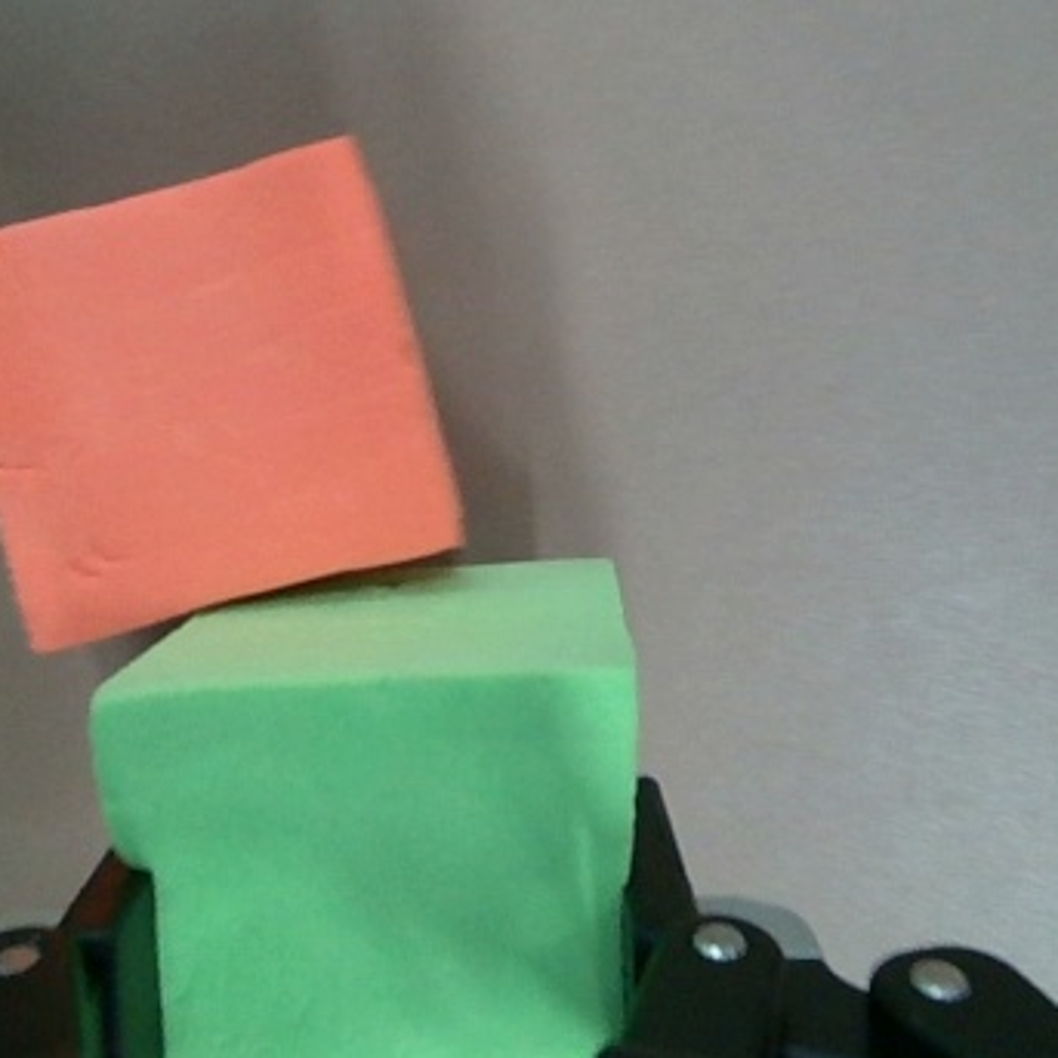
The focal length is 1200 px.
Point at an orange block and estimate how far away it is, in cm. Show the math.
Position in the image: (198, 396)
Endpoints: (144, 194), (246, 594)
Size in pixels = √((246 - 144)² + (594 - 194)²) = 413 px
Real size ≈ 5.5 cm
Distance = focal length · real size / size in pixels = 1200 · 5.5 / 413 = 16.0 cm
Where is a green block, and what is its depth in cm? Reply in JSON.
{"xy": [368, 781], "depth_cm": 12.4}
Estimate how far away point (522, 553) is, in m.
0.220
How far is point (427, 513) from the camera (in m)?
0.161
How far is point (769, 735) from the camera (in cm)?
21.7
